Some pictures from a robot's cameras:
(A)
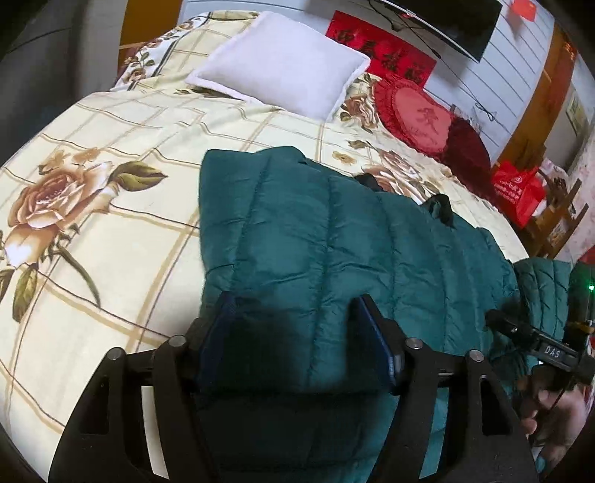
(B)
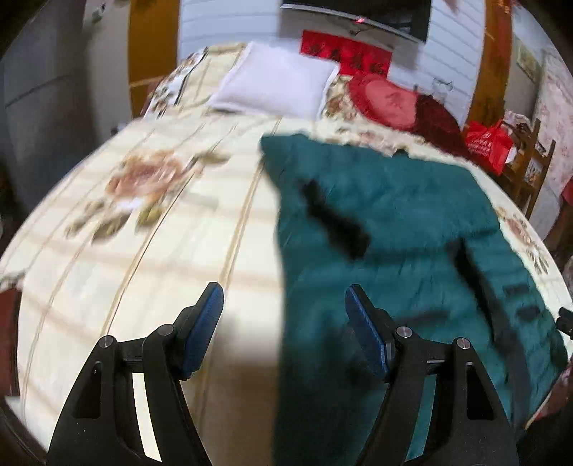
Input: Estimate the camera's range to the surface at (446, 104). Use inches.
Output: 34.9 in
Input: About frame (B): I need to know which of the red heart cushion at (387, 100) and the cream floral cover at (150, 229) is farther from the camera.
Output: the red heart cushion
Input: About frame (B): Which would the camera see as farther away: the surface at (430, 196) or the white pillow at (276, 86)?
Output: the white pillow at (276, 86)
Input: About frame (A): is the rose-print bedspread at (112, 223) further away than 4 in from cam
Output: yes
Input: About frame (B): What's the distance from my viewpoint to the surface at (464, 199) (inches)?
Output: 9.9 in
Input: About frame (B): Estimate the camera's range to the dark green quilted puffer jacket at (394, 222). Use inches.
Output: 8.0 in
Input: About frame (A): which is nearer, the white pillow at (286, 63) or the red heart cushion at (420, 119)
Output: the white pillow
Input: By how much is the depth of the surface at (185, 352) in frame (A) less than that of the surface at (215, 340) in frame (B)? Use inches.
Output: 3.6 in
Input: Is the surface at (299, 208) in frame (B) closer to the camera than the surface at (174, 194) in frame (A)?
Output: no
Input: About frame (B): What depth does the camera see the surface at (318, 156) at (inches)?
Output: 11.3 in
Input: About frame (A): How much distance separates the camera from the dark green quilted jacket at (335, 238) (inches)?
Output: 5.4 in
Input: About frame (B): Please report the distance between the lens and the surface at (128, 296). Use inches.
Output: 6.8 in
